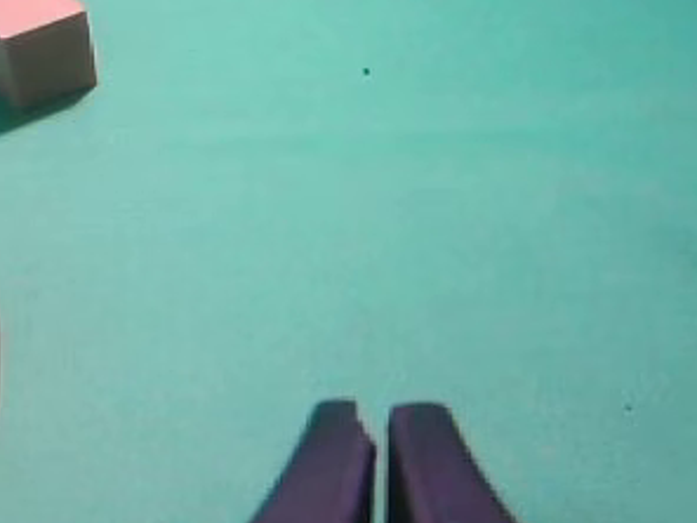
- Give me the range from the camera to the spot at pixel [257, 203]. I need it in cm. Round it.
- Approx. 36 cm
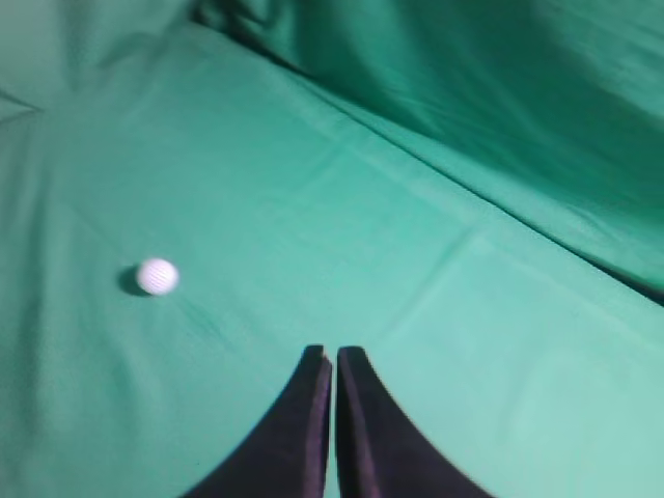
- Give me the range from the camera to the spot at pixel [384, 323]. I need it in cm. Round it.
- Approx. 59 cm
